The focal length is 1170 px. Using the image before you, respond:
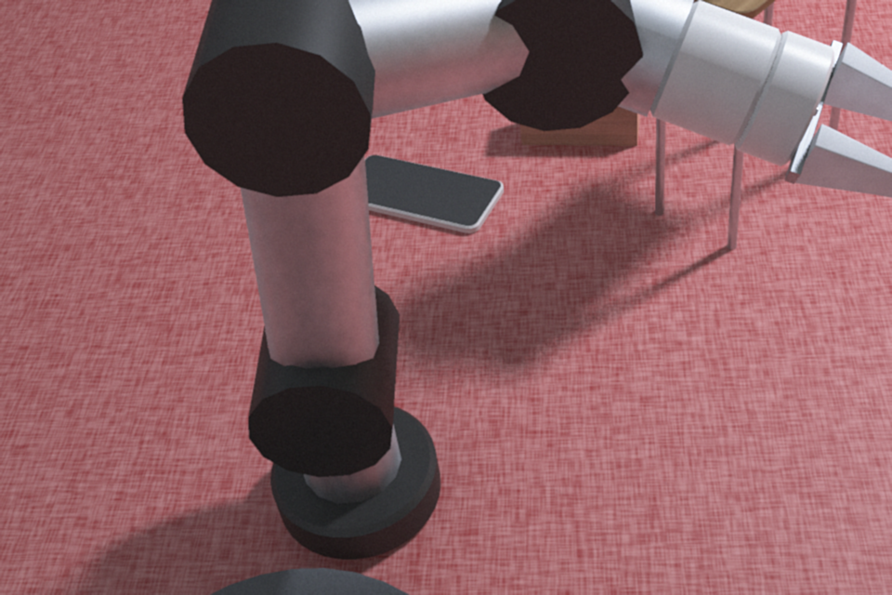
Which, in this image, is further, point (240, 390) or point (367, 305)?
point (240, 390)

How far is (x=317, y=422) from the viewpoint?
711 millimetres

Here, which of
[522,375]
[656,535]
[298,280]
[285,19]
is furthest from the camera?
[522,375]

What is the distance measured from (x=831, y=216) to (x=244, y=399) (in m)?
0.513

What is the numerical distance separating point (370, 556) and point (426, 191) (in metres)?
0.382

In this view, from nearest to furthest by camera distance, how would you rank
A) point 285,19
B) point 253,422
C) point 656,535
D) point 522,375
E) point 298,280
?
point 285,19 < point 298,280 < point 253,422 < point 656,535 < point 522,375

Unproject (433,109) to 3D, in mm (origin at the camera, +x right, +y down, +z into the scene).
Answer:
(-13, -188, 1167)

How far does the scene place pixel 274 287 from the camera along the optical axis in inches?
25.89

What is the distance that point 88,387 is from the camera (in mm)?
949

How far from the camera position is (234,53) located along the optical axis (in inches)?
20.71

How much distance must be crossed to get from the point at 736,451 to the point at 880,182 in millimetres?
272

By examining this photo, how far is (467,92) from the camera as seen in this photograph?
621 mm

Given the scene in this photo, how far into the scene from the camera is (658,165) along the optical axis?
3.209 ft

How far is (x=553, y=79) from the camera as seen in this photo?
24.67 inches

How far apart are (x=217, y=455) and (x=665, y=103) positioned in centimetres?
44.6

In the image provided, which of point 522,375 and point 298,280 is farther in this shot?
point 522,375

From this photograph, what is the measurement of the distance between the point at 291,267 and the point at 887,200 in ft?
1.929

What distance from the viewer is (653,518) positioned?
799mm

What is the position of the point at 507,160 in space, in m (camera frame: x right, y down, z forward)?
(0.058, -0.129, 1.095)

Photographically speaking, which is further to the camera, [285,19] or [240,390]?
[240,390]

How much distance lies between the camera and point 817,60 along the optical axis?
610 millimetres

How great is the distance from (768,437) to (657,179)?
10.13 inches

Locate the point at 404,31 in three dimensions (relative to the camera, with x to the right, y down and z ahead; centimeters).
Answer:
(-2.1, -13.2, 57.8)
